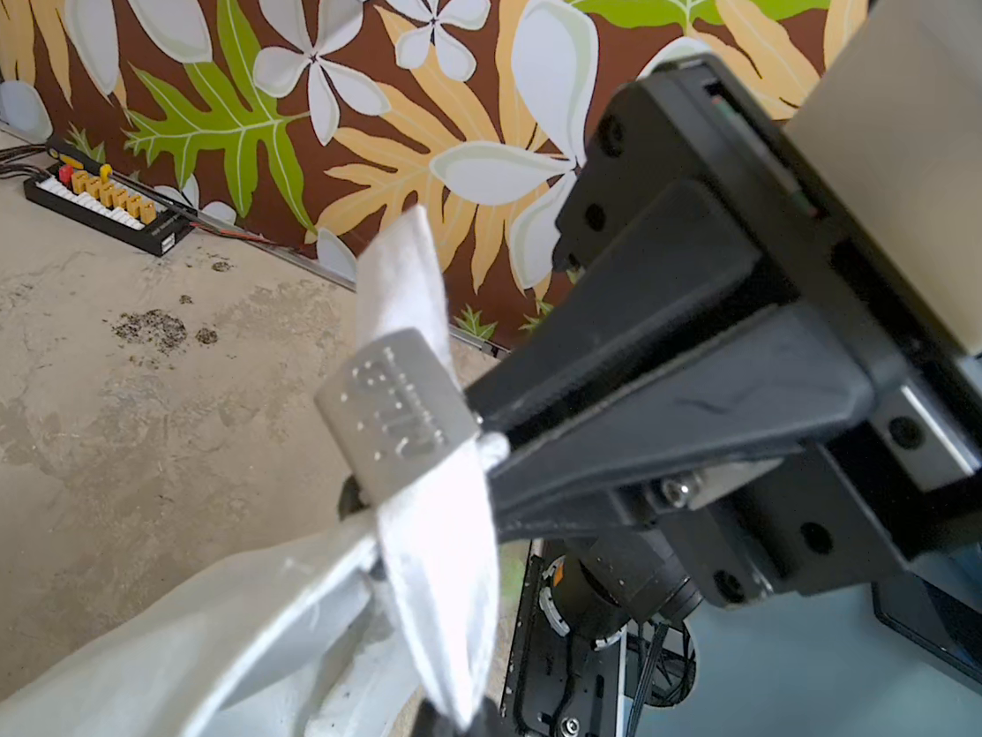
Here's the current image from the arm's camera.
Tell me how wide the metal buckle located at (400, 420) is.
approximately 0.8 in
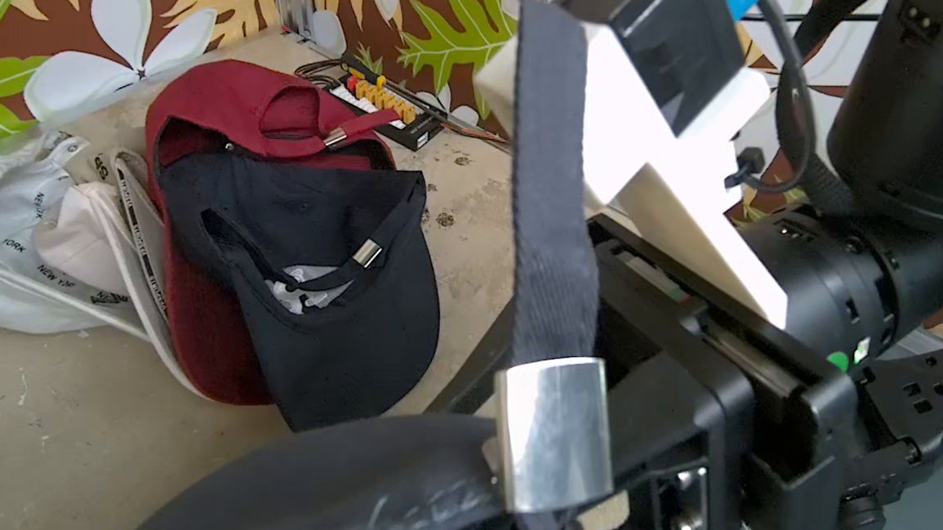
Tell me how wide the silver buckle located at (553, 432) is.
approximately 0.7 in
